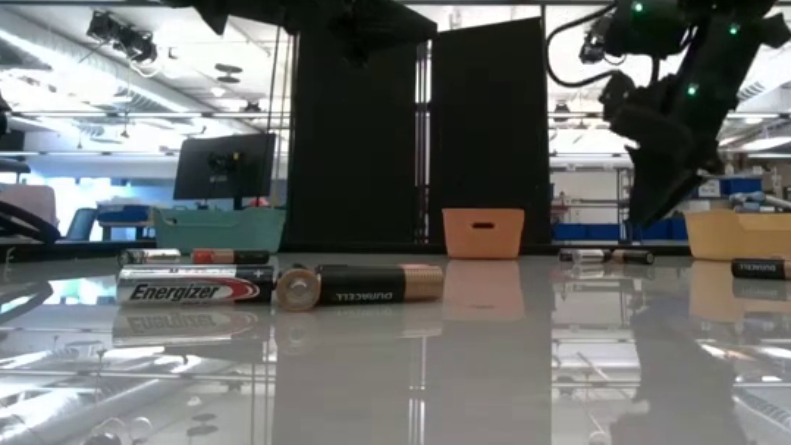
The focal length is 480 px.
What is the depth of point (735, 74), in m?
0.42
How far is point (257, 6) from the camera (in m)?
0.44
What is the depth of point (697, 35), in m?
0.44
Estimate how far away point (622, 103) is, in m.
0.45
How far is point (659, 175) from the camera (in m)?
0.44
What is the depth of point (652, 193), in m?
0.44
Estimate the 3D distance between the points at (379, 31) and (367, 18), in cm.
1.6
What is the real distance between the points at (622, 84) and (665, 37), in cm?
5.4
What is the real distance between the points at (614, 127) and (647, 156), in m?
0.05
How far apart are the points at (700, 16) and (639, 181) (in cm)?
16.2
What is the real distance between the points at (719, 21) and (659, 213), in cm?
18.5
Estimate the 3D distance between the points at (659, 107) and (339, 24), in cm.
32.3
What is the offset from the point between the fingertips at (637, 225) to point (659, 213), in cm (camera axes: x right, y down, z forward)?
2.4, -1.1, 0.5
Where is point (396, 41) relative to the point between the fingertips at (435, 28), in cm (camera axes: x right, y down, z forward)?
-3.8, 1.2, 0.3
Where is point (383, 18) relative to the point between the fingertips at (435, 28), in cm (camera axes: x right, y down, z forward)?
-4.7, -0.3, -2.2
